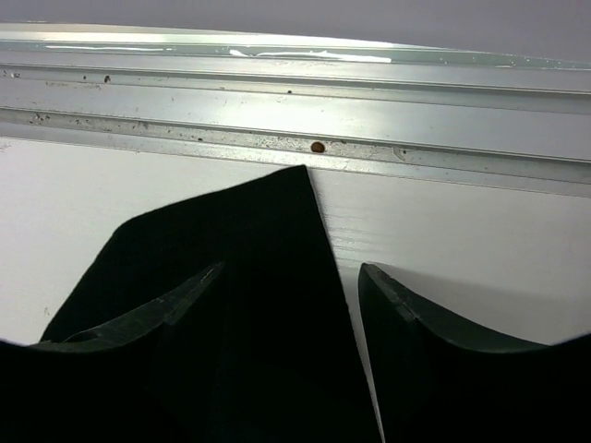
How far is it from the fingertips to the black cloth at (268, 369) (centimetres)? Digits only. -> 4.6
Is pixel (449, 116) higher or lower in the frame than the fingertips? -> higher
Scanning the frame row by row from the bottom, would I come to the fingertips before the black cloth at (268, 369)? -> no
